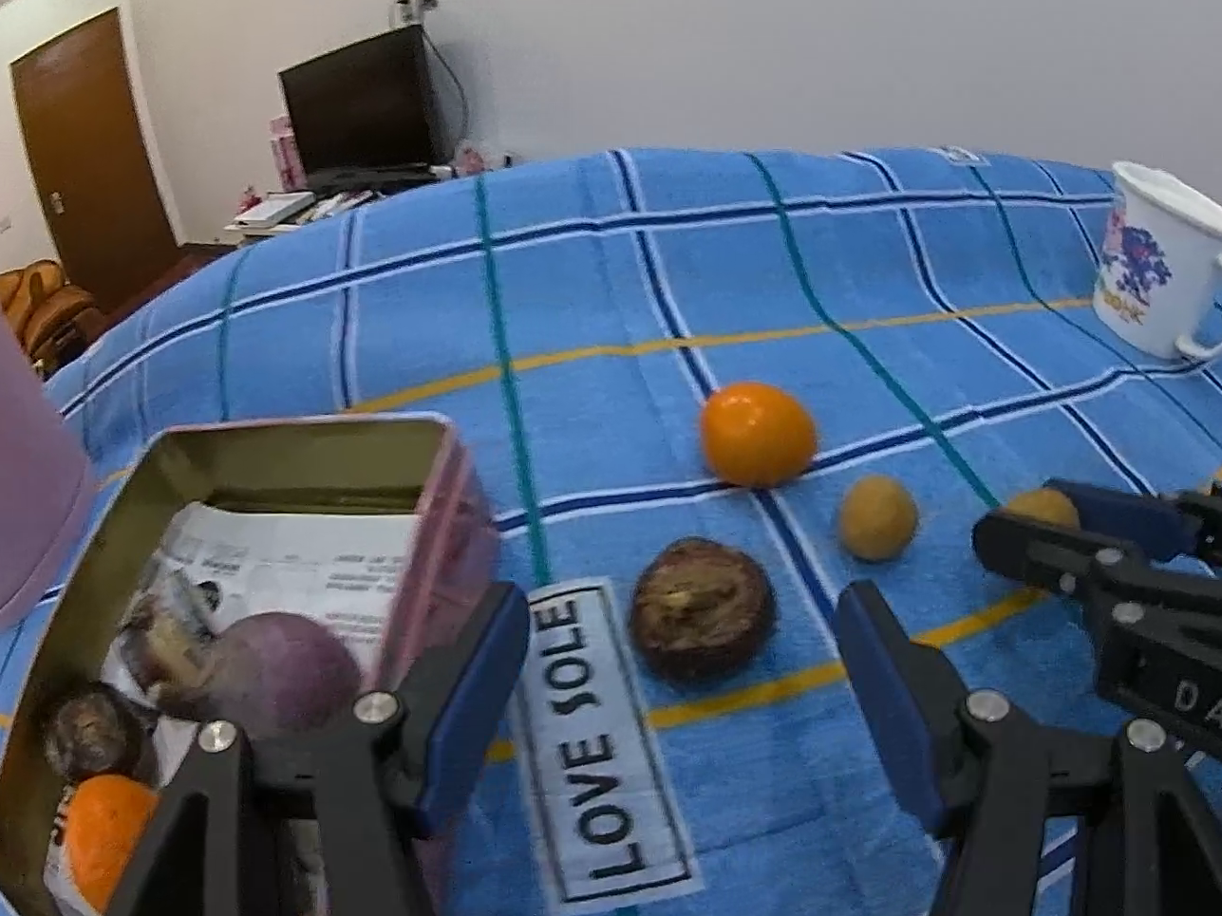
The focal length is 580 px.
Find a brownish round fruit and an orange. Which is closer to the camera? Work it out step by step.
Brownish round fruit: at (705, 606), depth ~ 14.4 cm
Orange: at (757, 430), depth ~ 18.7 cm
Compare the depths: 14.4 < 18.7
Closer to the camera: brownish round fruit
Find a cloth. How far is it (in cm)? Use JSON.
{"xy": [647, 280], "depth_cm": 27.5}
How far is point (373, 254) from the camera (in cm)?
26.0
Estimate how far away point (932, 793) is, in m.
0.063
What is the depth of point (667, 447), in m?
0.215
